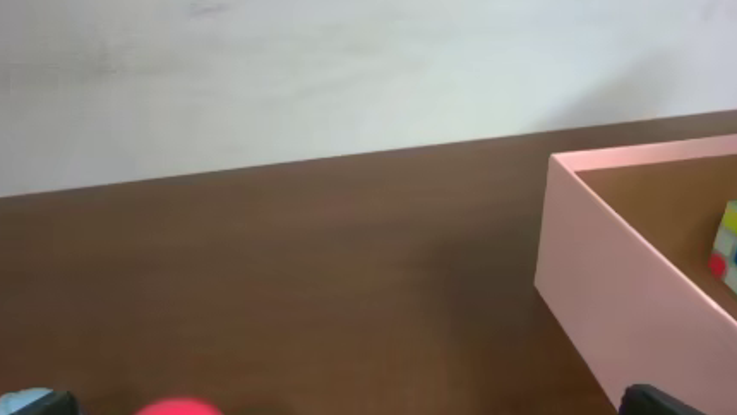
- Depth to the container at pixel x=629, y=297, please. Report lengths in inches.
- around 10.8 inches
- Depth reading at the spot at pixel x=681, y=362 (inches)?
- around 9.4 inches
- camera to the spot at pixel x=269, y=270 distance pls
Report lengths in inches.
- around 17.3 inches
